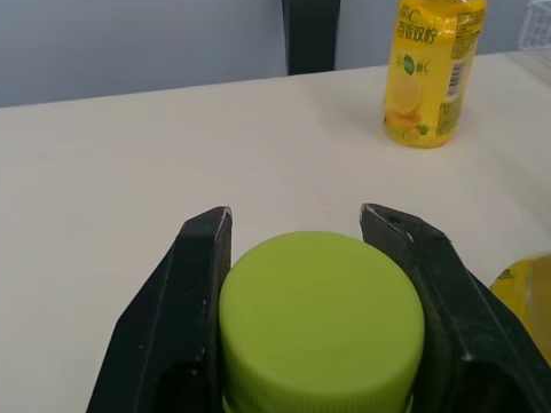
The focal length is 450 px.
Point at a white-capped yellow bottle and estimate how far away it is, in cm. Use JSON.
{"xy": [442, 9], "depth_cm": 31.5}
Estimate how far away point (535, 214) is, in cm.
30.6
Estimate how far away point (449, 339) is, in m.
0.059
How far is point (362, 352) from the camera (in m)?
0.062
